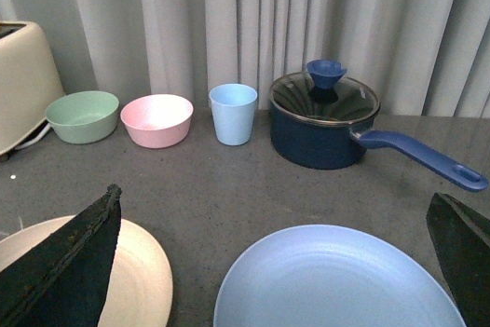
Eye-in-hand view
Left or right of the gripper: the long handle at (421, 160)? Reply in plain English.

It's right for the long handle at (421, 160).

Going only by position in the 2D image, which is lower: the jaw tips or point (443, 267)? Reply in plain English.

In the 2D image, point (443, 267) appears lower than the jaw tips.

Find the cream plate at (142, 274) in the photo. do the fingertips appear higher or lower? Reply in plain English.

In the photo, the fingertips appear higher than the cream plate at (142, 274).

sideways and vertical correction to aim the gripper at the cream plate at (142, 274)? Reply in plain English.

4.3 inches to the left and 10.1 inches down, then it's aligned.

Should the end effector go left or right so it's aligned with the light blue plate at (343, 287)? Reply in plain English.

Right, no doubt.

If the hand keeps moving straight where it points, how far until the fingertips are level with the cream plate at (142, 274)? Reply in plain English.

Looks like 6.8 inches.

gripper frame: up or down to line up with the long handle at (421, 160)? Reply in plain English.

In the gripper's frame, pointing straight at the long handle at (421, 160) requires the gripper to move down.

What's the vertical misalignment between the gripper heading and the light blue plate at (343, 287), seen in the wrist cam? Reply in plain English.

Looks like 10.6 inches down.

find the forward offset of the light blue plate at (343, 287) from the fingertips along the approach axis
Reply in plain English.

Still 6.5 inches.

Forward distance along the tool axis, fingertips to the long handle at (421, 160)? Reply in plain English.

The long handle at (421, 160) is 11.0 inches ahead.

